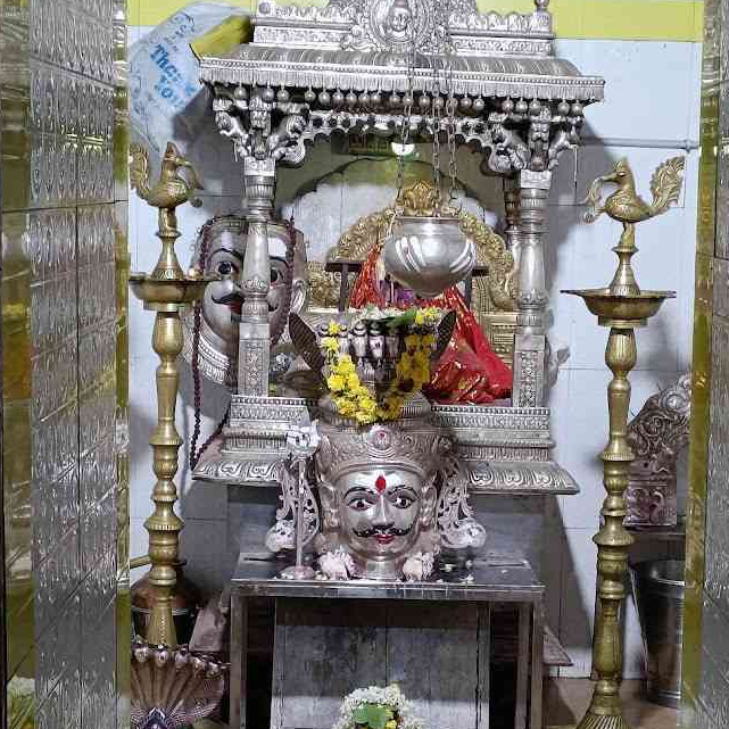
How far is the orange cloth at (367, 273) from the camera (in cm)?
618.0
